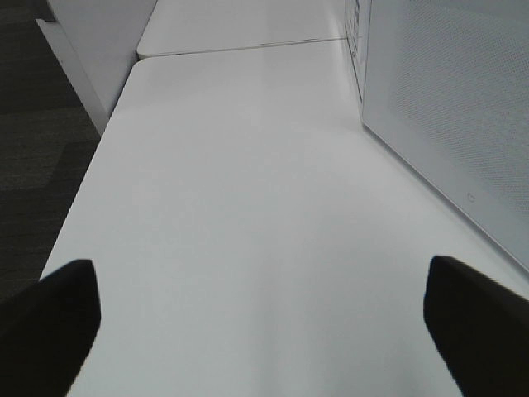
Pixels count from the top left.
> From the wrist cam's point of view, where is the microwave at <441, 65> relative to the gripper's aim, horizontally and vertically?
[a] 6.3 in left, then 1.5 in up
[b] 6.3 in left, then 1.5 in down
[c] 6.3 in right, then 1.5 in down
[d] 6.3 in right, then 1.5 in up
[d]
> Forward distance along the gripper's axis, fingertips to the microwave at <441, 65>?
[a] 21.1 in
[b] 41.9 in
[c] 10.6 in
[c]
